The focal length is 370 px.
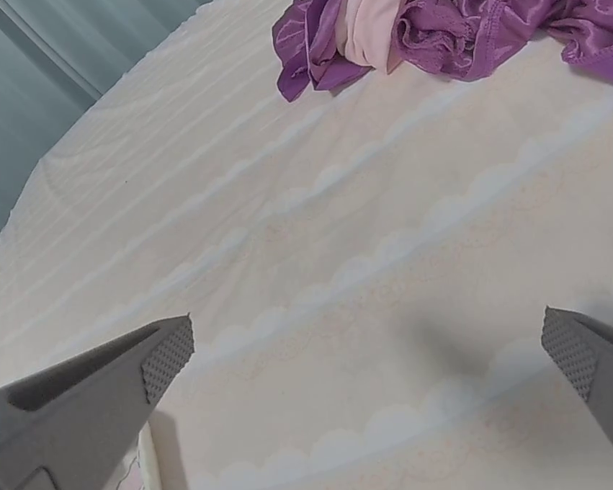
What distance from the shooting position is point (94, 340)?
1.097 feet

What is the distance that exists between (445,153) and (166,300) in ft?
0.752

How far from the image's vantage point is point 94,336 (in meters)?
0.341

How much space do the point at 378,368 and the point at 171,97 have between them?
57.2 centimetres

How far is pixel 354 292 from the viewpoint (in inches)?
7.66

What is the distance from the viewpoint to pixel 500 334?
141 millimetres

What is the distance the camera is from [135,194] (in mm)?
446

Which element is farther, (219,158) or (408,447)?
(219,158)

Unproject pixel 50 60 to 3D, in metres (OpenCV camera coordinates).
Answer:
(-1.100, -0.682, 1.277)

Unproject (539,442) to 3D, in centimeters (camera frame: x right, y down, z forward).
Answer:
(7.8, 7.5, 11.6)

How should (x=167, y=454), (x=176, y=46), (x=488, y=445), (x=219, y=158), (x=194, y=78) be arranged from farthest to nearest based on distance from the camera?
(x=176, y=46), (x=194, y=78), (x=219, y=158), (x=167, y=454), (x=488, y=445)

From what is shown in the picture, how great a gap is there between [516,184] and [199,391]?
211mm

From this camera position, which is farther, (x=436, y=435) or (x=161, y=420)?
(x=161, y=420)

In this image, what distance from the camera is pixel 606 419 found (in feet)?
0.222

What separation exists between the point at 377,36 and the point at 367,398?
22.9 cm

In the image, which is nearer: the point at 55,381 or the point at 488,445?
the point at 55,381

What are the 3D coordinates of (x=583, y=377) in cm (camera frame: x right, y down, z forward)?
(6.4, 3.6, 7.6)

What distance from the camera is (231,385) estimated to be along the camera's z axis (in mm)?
216

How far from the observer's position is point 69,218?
1.934ft

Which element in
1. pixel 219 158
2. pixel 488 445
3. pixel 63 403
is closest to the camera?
pixel 63 403

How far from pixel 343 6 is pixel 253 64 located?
223 millimetres

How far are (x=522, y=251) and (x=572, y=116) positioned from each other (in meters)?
0.077

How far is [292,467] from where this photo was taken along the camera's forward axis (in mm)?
172
